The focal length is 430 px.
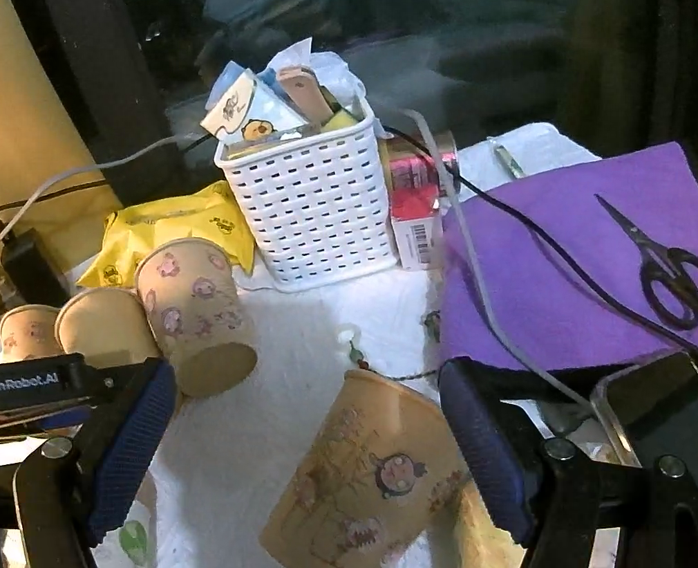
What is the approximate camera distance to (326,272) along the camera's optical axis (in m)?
0.306

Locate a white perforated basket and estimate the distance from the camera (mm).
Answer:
(314, 210), 271 mm

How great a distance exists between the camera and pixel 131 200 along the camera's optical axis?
0.336 metres

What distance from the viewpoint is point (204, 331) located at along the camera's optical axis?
0.232 m

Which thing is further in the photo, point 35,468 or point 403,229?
point 403,229

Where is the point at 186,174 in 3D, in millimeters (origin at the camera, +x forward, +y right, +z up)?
(359, -147, 98)

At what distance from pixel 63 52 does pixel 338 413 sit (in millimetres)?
349

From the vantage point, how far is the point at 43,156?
264 mm

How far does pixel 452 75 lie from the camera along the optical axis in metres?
0.524

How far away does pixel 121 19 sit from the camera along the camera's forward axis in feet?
0.897

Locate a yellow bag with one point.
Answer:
(168, 226)

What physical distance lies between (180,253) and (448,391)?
21.3 cm

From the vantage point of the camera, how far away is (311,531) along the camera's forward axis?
0.140 m

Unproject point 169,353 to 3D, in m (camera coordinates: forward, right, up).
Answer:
(0.230, -0.103, -0.042)

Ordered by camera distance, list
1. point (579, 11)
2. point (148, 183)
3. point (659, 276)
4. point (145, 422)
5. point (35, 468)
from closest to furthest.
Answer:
point (35, 468), point (145, 422), point (659, 276), point (148, 183), point (579, 11)

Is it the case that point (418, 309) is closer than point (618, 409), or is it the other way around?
point (618, 409)

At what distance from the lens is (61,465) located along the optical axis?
6.3cm

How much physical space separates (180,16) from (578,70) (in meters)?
0.650

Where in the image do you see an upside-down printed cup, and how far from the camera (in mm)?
(368, 486), 145 mm

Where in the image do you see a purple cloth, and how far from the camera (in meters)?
(589, 265), 0.225 meters

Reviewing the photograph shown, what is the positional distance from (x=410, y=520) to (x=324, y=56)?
0.271 meters
